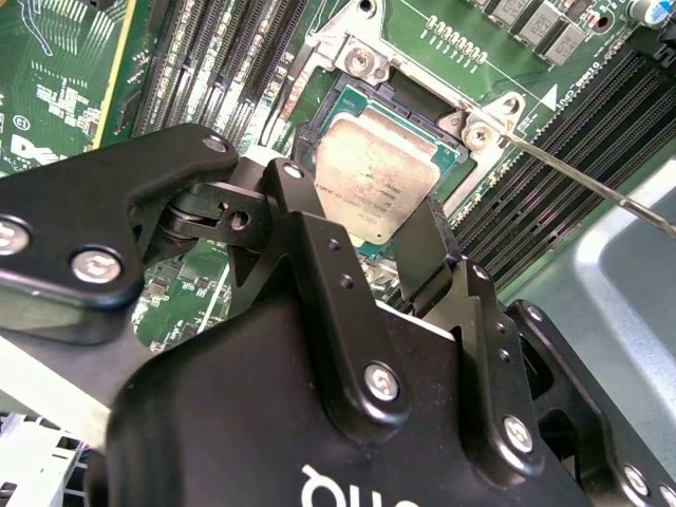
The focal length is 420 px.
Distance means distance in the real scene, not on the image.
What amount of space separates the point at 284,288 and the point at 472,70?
9.2cm

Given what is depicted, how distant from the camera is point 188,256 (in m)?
0.177

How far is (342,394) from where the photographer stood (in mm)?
63

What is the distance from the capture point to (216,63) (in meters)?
0.128

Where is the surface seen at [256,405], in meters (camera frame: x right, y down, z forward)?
(-0.011, 0.022, 0.060)

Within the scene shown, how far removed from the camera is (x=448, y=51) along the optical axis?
12.7 cm

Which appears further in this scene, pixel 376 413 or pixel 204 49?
pixel 204 49

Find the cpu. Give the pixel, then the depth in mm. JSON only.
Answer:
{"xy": [374, 187], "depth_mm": 148}

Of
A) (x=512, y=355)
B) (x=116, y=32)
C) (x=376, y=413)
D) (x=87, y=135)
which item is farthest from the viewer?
(x=87, y=135)

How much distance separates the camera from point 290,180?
11.2cm

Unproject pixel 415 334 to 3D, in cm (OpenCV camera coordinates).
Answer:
(1.7, 1.8, 9.2)

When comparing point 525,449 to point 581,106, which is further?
point 581,106

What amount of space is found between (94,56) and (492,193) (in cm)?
14.2

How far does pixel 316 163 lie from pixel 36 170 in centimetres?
8.2

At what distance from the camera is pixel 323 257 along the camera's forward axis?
8.5 centimetres

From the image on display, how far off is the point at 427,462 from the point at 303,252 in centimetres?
4.4

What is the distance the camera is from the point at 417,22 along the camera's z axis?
0.402 ft

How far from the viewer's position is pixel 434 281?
133mm
